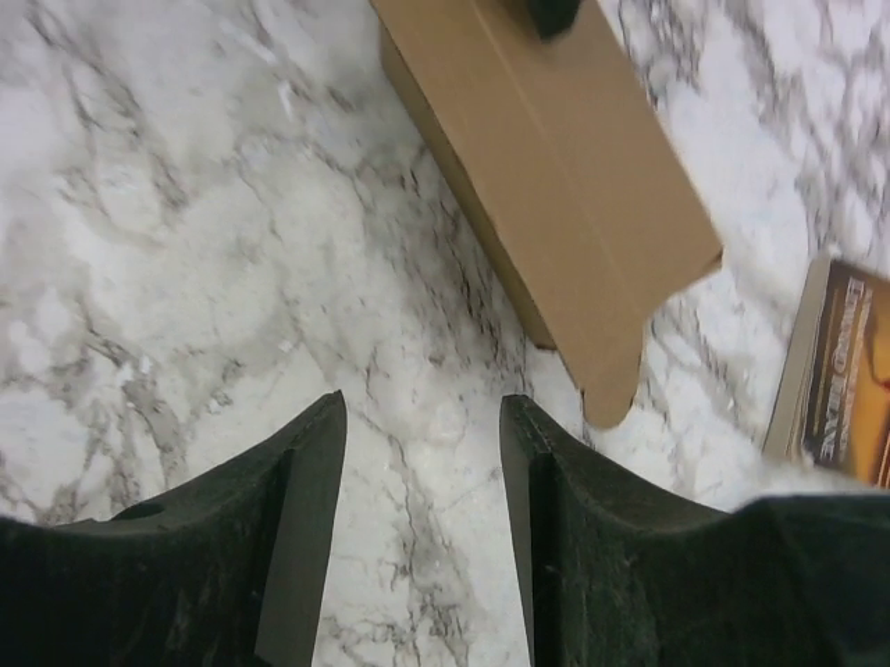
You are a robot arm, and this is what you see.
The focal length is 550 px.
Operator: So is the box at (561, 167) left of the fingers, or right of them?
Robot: right
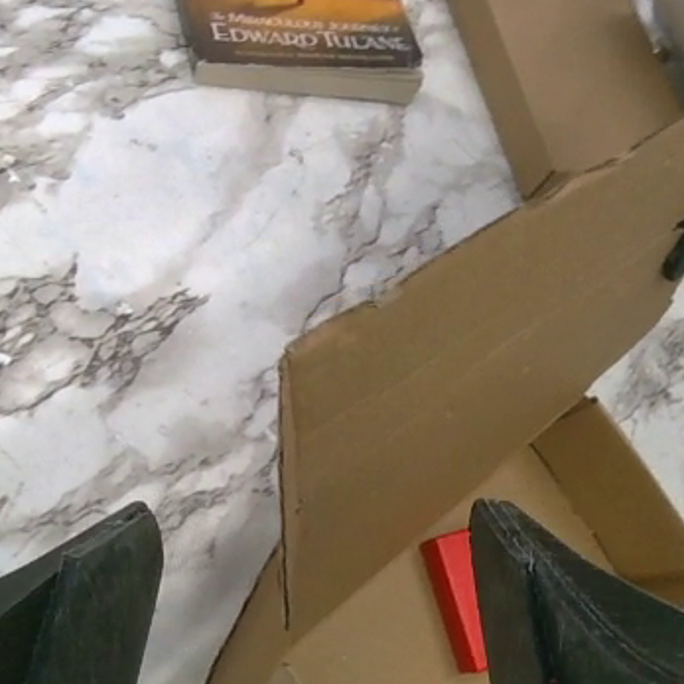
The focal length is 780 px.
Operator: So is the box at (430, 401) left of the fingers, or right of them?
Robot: right
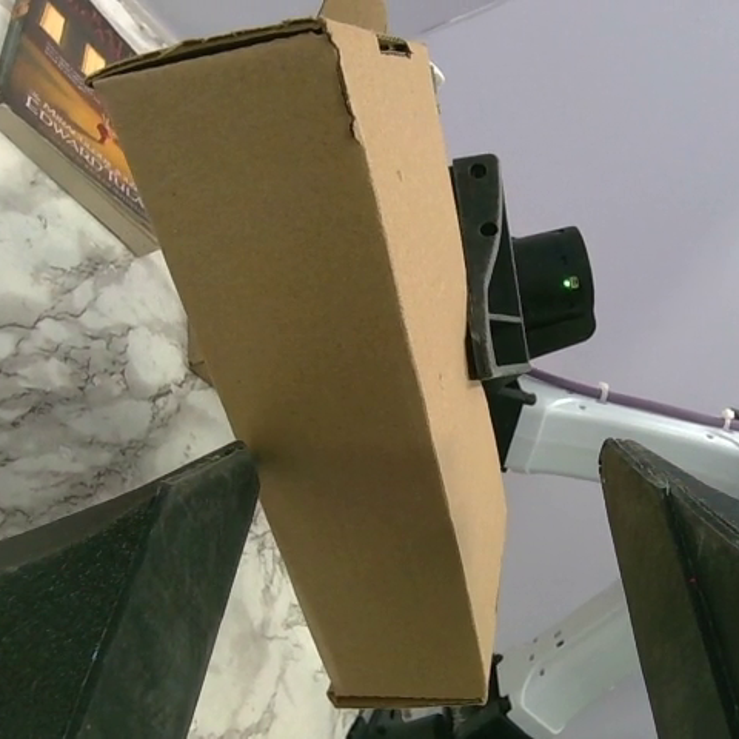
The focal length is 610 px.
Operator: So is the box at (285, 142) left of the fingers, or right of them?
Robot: left
